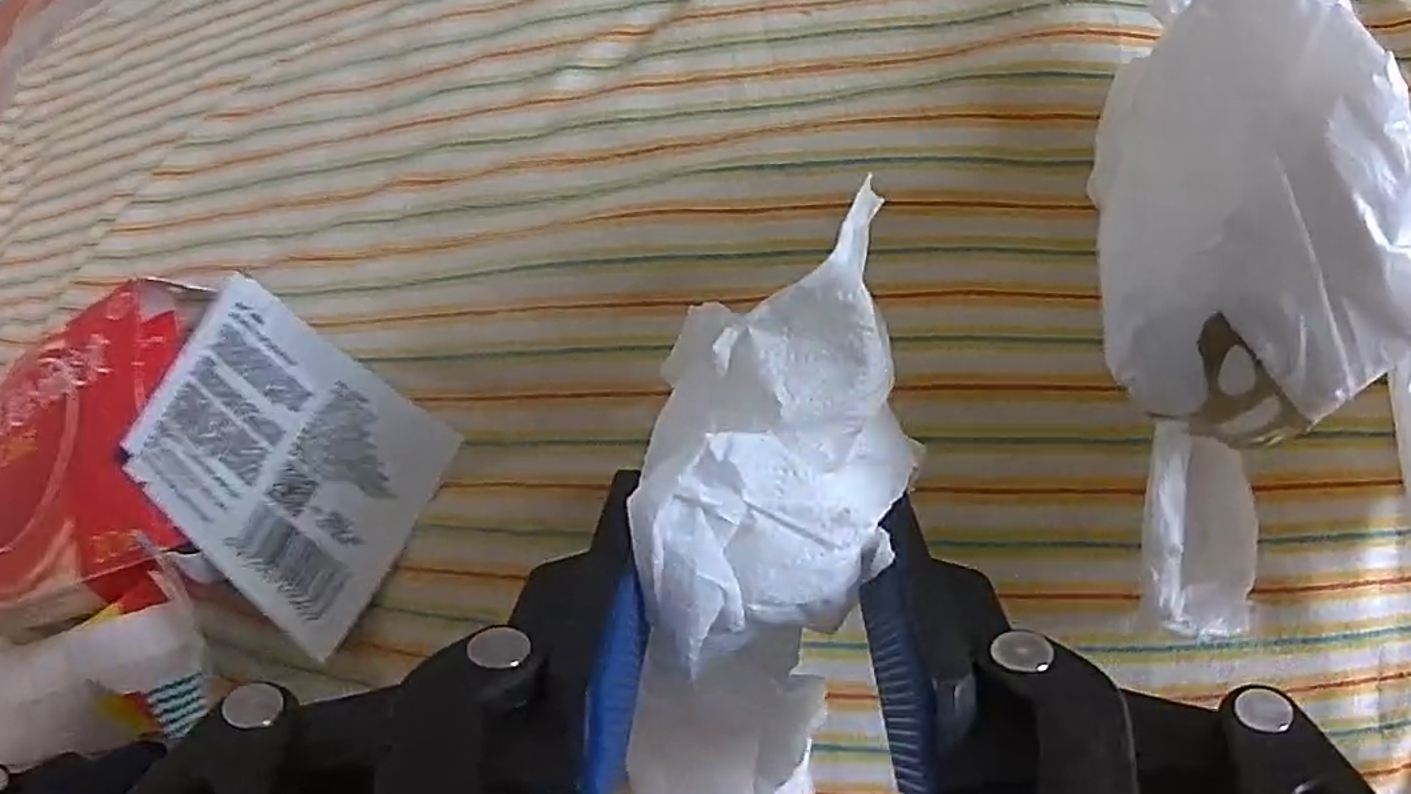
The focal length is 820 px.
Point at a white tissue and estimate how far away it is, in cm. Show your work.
Position in the image: (780, 457)
Endpoints: (641, 478), (886, 540)
Apparent size = √((886 − 641)² + (540 − 478)²) = 253 px
Real size ≈ 3.3 cm
Distance = focal length × real size ÷ apparent size = 820 × 3.3 ÷ 253 = 10.7 cm
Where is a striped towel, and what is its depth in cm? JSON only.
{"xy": [536, 60], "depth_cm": 19.2}
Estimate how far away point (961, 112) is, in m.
0.158
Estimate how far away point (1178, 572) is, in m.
0.101
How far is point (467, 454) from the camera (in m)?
0.157
